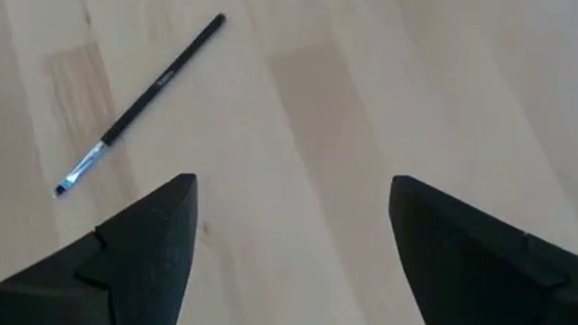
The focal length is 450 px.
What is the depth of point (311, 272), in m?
0.244
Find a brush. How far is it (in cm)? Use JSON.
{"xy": [142, 103], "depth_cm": 26.2}
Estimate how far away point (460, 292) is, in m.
0.077
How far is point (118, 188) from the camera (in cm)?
25.0
